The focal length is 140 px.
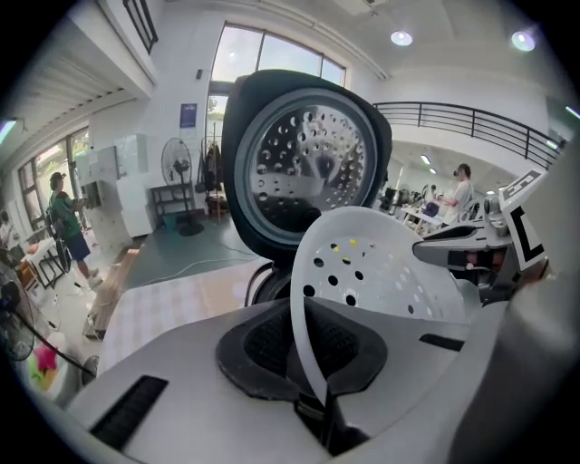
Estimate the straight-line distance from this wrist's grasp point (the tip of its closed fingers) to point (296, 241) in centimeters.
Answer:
12.1

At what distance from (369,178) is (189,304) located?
54.5 cm

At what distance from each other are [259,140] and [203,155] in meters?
2.829

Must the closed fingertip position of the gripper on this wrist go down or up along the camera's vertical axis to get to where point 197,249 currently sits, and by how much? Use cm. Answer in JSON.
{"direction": "down", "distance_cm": 19.8}

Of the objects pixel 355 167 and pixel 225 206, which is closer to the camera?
pixel 355 167

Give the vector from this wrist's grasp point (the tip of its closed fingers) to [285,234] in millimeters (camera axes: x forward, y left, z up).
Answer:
(102, 22, 48)

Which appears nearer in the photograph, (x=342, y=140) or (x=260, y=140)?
(x=260, y=140)

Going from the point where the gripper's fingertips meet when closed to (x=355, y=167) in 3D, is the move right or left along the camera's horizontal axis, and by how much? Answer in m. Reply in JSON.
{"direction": "right", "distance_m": 0.090}

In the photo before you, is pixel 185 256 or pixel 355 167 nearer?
pixel 355 167

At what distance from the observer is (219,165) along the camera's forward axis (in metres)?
2.057

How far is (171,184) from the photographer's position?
1.877 m

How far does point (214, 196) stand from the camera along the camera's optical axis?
7.604ft

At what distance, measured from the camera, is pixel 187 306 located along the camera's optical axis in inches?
12.09

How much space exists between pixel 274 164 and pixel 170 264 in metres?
1.941

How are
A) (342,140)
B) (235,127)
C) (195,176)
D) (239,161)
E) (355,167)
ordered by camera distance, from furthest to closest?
(195,176) > (355,167) > (342,140) > (239,161) > (235,127)

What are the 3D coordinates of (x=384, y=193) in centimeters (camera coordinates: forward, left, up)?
(538.5, -399.6, 166.5)

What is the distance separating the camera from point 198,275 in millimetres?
410

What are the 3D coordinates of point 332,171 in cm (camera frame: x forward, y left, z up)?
(19.1, -5.5, 8.8)

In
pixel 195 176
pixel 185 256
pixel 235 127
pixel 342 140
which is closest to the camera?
pixel 235 127

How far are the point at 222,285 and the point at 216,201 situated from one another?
2.416 m

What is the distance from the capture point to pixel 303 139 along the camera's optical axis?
14.8cm

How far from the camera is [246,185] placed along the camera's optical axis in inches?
5.80

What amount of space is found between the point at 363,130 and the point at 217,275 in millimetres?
539

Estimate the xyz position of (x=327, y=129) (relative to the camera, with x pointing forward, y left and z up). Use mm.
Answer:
(149, -41, 129)

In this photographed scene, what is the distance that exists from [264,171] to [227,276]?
0.406 meters

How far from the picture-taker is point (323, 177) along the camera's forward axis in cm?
19.1

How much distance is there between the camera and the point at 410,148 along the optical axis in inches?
123.73
